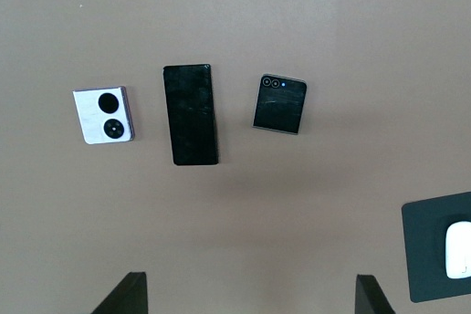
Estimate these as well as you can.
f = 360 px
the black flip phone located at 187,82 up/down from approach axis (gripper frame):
12.8cm up
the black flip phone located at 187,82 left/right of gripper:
left
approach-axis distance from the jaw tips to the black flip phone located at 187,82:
37.9cm
